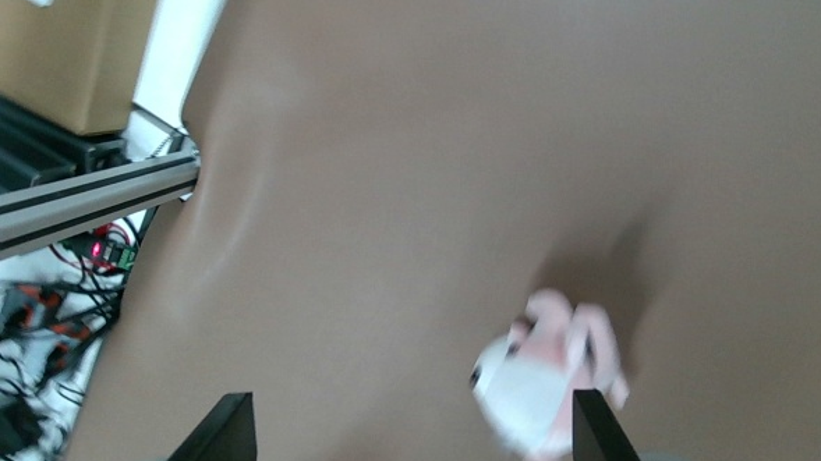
### Is the small pale pink-and-white dog plush within a radius of 60 cm around the gripper fingertips? Yes or no?
yes

